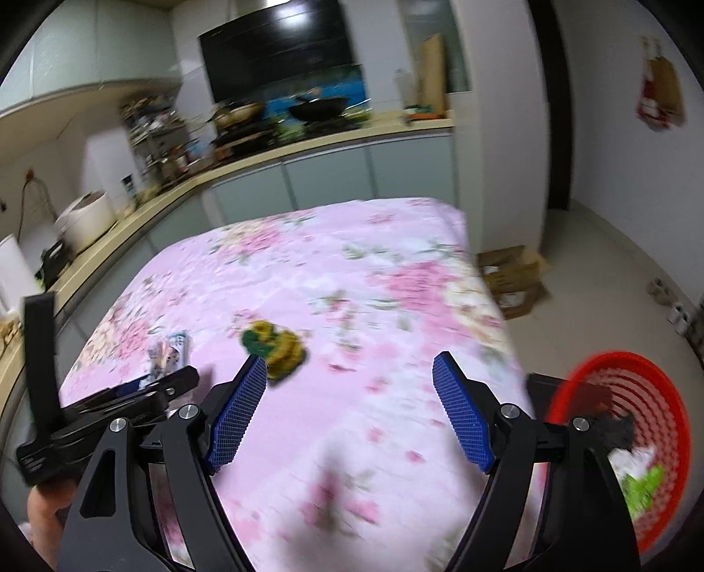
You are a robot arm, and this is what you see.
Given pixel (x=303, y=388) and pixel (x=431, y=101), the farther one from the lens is pixel (x=431, y=101).
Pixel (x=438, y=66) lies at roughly 31 inches from the camera.
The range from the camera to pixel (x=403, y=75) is 46 inches.
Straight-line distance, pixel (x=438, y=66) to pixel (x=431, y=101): 7 inches.
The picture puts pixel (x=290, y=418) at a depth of 7 inches.
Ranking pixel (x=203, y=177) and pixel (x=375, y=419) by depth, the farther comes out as pixel (x=203, y=177).
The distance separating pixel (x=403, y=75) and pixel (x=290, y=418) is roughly 67 inches.
